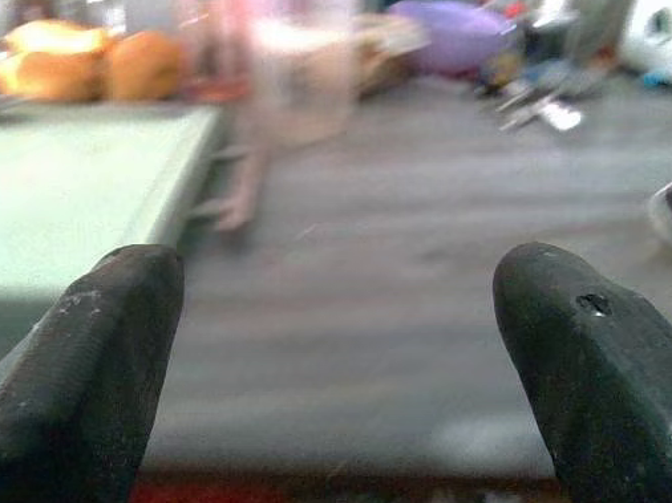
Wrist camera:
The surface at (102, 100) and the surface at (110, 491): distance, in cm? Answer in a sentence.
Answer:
The real-world distance between the surface at (102, 100) and the surface at (110, 491) is approximately 47.5cm.
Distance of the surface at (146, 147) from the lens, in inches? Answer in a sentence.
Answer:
The distance from the camera to the surface at (146, 147) is 14.3in.
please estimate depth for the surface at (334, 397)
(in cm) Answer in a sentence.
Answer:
In this image, the depth of the surface at (334, 397) is roughly 21.2cm.
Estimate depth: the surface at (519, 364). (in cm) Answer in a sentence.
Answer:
Seen from the camera, the surface at (519, 364) lies at a depth of 9.3cm.
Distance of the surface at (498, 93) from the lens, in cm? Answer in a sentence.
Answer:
The surface at (498, 93) appears at a camera distance of 57.6cm.
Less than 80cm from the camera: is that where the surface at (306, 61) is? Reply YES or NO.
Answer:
YES
